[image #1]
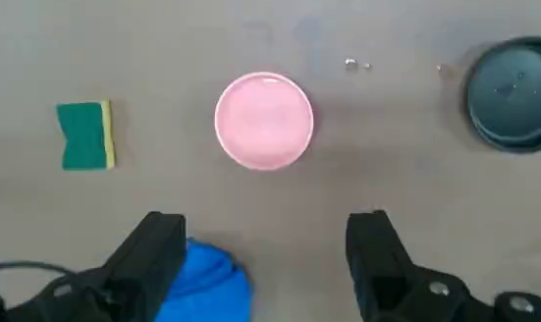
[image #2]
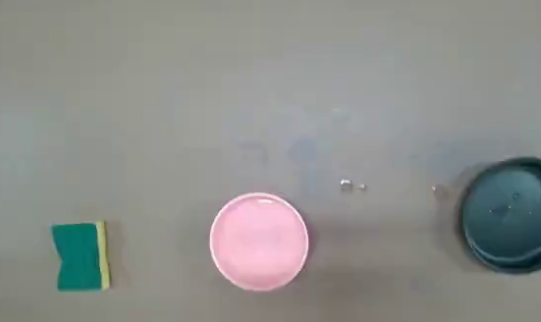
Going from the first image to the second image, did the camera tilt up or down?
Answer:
Up
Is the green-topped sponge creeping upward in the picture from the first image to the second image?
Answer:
No
